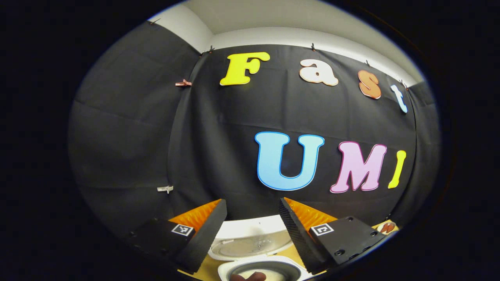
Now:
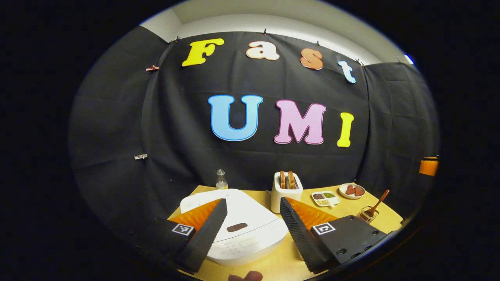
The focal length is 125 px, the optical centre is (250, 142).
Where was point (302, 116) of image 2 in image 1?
[364, 161]
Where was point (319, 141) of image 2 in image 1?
[374, 187]
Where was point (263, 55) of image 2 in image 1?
[320, 78]
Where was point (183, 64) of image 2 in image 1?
[221, 82]
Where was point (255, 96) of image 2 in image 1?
[315, 137]
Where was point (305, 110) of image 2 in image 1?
[367, 153]
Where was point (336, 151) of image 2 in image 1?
[384, 193]
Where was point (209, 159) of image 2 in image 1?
[248, 206]
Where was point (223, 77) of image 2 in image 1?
[275, 107]
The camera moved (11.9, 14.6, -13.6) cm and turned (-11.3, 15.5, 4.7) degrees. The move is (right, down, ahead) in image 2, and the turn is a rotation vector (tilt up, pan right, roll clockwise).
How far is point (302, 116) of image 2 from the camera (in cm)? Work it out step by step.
In image 1: (364, 161)
Lens distortion: too large to triangulate
Estimated depth: about 71.0 cm
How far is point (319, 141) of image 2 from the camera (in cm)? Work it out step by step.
In image 1: (374, 187)
Lens distortion: too large to triangulate
Estimated depth: about 71.5 cm
